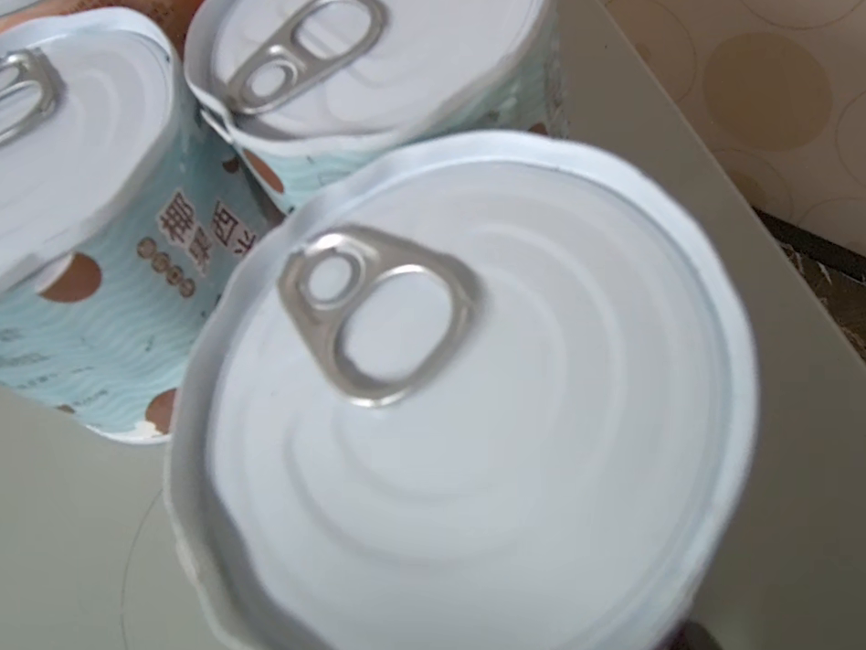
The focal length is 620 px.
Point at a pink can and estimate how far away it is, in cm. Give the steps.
Location: (466, 431)
Endpoints: (183, 407), (751, 460)
Apparent size = √((751 - 183)² + (460 - 407)²) = 570 px
Actual size ≈ 7.2 cm
Depth = focal length × actual size / apparent size = 620 × 7.2 / 570 = 7.8 cm
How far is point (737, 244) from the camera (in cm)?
14.6
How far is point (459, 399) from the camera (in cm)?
7.8
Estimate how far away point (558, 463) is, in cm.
7.1
